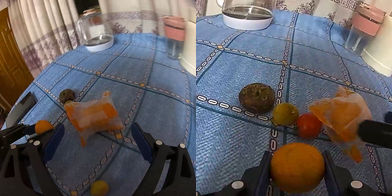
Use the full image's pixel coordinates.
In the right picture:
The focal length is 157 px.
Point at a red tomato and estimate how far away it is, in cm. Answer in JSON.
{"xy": [308, 125], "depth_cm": 15.8}
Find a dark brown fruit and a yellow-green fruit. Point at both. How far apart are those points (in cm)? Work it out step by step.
Dark brown fruit: pixel (256, 97), depth ≈ 16.6 cm
Yellow-green fruit: pixel (286, 113), depth ≈ 16.4 cm
Difference across the image ≈ 3.7 cm
Depth difference = 16.6 - 16.4 = 0.2 cm
Straight-line distance = √(difference across the image² + depth difference²) = √(3.7² + 0.2²) = 3.7 cm
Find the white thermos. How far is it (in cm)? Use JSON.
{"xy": [391, 40], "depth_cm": 36.7}
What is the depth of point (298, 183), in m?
0.092
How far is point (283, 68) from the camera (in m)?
0.251
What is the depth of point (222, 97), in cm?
17.2
